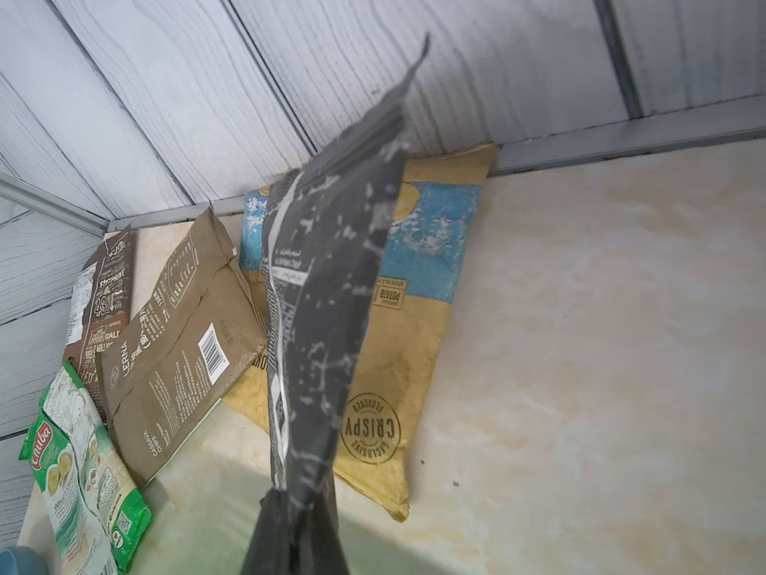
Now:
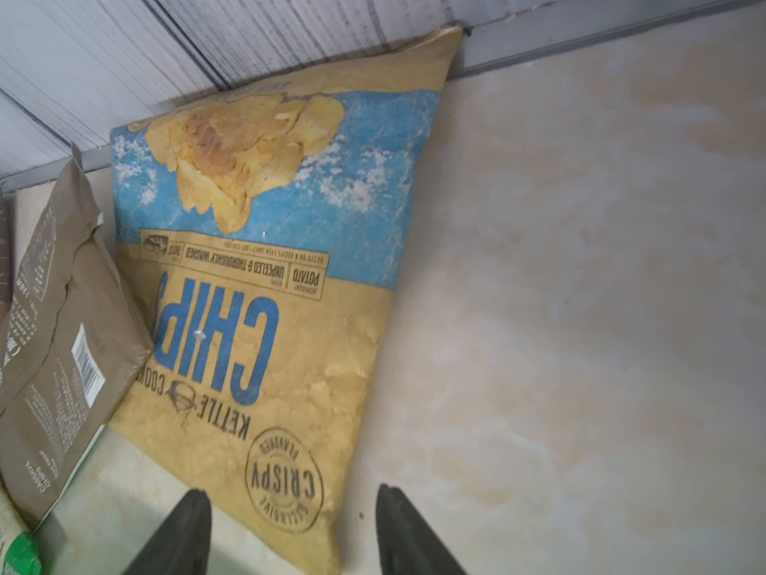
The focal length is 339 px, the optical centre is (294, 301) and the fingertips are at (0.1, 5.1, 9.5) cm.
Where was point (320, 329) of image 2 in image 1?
[400, 327]
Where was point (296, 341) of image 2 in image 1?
[382, 336]
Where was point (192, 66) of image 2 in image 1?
[305, 154]
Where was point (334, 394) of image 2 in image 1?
[409, 369]
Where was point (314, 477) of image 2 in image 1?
[394, 423]
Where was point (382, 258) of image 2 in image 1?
[444, 283]
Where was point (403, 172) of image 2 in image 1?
[459, 233]
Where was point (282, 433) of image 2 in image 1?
[370, 396]
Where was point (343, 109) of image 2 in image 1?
[419, 192]
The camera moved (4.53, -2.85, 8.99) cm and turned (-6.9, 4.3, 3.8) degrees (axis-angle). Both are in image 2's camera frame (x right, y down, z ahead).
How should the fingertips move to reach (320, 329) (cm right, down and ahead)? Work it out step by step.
Match in image 1: (400, 327)
Lens distortion: small
Corrected for the turn = (400, 327) rotated by (6.9, -4.3, -3.8) degrees = (373, 280)
Shift in x = 373 − 320 = 53 px
Pixels from centre = 373 − 294 = 79 px
Depth = (focal length × move right − pixels from centre × move ahead) ÷ shift = (339 × 4.53 − 79 × 8.99) ÷ 53 = (1535.67 − 710.21) ÷ 53 = 825.46 ÷ 53 = 15.6 cm
Right of the camera = (x − centre x) × depth ÷ focal length = (320 − 294) × 15.6 ÷ 339 = 1.2 cm
Down from the camera = (y − centre y) × depth ÷ focal length = (329 − 301) × 15.6 ÷ 339 = 1.3 cm
Offset = (right, down, depth) − fingertips = (1.2, 1.3, 15.6) − (0.1, 5.1, 9.5) = (1.1, -3.8, 6.1) cm
Is that point where the fingertips would close? no
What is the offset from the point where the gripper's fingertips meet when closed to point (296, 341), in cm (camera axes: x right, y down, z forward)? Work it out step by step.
Match in image 1: (382, 336)
Lens distortion: small
Corrected for the turn = (382, 336) rotated by (6.9, -4.3, -3.8) degrees = (356, 290)
Shift in x = 356 − 296 = 60 px
Pixels from centre = 356 − 294 = 62 px
Depth = (focal length × move right − pixels from centre × move ahead) ÷ shift = (339 × 4.53 − 62 × 8.99) ÷ 60 = (1535.67 − 557.38) ÷ 60 = 978.29 ÷ 60 = 16.3 cm
Right of the camera = (x − centre x) × depth ÷ focal length = (296 − 294) × 16.3 ÷ 339 = 0.1 cm
Down from the camera = (y − centre y) × depth ÷ focal length = (341 − 301) × 16.3 ÷ 339 = 1.9 cm
Offset = (right, down, depth) − fingertips = (0.1, 1.9, 16.3) − (0.1, 5.1, 9.5) = (0.0, -3.2, 6.8) cm
Is that point where the fingertips would close? no
